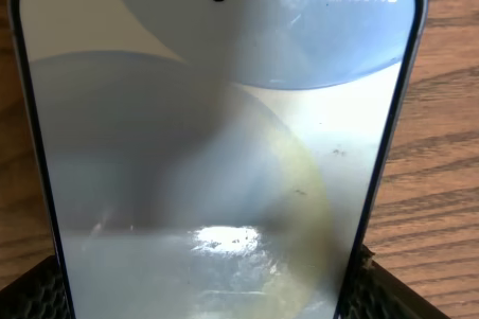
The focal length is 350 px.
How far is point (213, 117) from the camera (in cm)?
7.1
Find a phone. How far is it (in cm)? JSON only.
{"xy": [215, 72], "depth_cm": 6.7}
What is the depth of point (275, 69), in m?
0.067
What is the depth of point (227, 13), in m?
0.063
